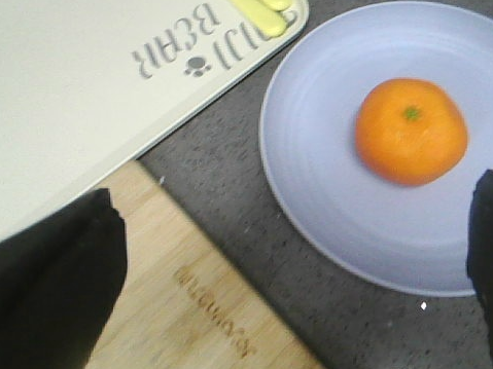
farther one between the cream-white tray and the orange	cream-white tray
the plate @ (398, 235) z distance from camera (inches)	13.4
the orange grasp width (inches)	2.7
